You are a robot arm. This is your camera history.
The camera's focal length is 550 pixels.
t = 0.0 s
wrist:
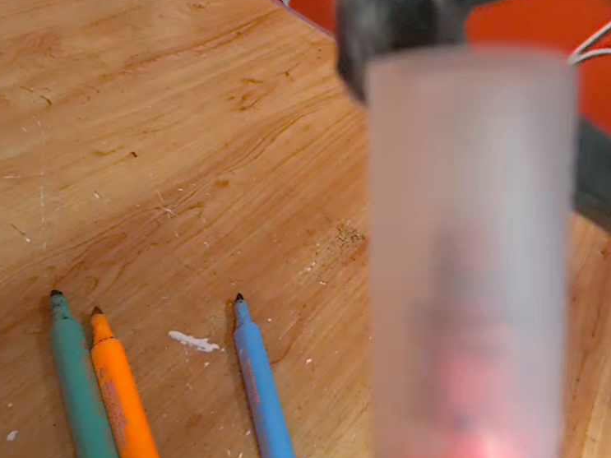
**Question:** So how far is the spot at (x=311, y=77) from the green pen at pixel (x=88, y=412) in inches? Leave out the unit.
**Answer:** 14.7

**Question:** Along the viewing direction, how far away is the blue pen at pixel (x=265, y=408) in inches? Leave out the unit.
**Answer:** 12.0

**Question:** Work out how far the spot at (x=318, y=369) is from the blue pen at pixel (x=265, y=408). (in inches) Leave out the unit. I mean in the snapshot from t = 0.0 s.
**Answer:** 1.9

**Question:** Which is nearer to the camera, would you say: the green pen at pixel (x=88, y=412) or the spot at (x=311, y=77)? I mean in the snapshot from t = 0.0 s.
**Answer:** green pen at pixel (x=88, y=412)

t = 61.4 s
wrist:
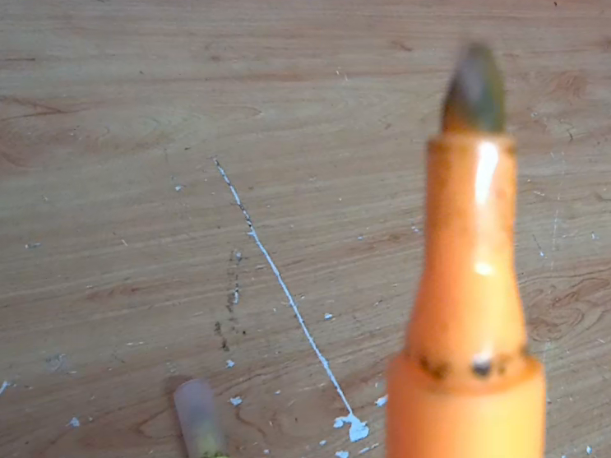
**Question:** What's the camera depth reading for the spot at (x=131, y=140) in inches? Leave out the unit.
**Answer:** 14.3

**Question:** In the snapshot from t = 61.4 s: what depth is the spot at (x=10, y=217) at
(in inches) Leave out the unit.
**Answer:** 12.6

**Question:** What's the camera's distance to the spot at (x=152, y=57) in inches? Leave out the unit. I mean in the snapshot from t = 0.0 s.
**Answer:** 21.3

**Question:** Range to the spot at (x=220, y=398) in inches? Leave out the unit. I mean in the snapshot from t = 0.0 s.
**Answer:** 12.6

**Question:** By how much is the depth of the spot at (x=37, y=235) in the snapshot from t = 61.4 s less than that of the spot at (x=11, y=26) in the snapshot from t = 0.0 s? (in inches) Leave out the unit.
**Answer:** 8.4

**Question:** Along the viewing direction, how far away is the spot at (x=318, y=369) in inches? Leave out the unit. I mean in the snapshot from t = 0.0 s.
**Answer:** 13.4

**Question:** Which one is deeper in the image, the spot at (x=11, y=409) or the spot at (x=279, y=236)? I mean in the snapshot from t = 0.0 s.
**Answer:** spot at (x=279, y=236)

